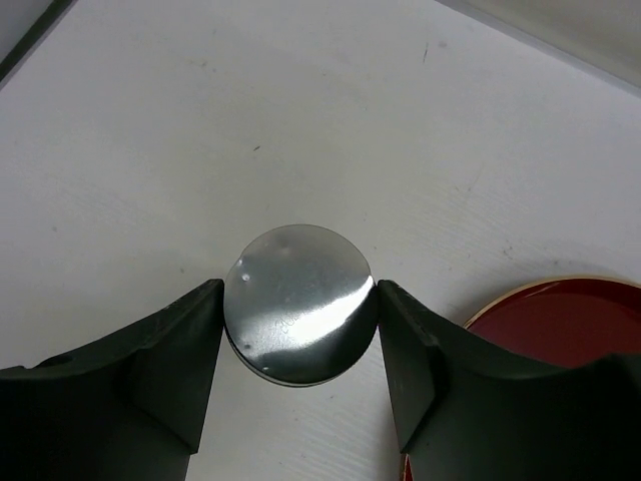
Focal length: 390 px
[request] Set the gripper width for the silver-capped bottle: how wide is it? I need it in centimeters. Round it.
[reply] 5
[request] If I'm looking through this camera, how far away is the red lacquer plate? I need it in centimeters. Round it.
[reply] 30
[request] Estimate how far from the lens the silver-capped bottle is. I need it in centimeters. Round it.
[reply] 14
